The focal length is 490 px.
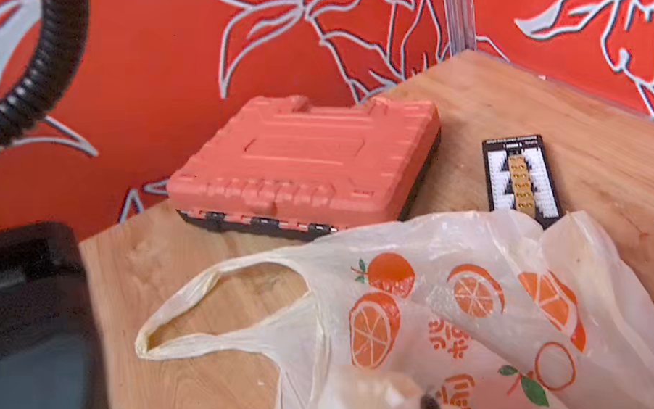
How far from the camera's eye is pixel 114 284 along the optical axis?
555 millimetres

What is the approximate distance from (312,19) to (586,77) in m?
0.392

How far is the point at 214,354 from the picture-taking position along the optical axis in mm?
452

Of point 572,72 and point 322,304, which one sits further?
point 572,72

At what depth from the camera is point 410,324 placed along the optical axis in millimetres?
374

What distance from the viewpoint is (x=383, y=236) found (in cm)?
44.0

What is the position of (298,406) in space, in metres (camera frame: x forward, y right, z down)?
(0.389, -0.017, 0.138)

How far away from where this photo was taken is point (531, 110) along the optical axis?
594 mm

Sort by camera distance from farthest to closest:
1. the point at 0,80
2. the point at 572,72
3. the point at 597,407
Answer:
the point at 572,72, the point at 0,80, the point at 597,407

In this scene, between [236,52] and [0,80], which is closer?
[0,80]

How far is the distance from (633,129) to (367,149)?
1.021 feet

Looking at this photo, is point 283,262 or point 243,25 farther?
point 243,25

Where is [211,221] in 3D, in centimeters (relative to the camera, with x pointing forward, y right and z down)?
(55.9, -11.8, 1.3)

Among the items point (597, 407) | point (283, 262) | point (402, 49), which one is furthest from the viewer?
point (402, 49)

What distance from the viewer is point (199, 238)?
575 mm

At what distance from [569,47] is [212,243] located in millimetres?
511

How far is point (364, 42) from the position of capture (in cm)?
74.4

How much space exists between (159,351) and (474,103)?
0.457 m

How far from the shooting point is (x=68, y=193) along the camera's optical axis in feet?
2.171

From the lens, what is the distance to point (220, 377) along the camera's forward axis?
0.433 metres

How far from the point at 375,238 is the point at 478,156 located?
0.624 feet

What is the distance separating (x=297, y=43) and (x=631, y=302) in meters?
0.534

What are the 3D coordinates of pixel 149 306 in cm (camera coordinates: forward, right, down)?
(51.8, -16.3, 8.7)
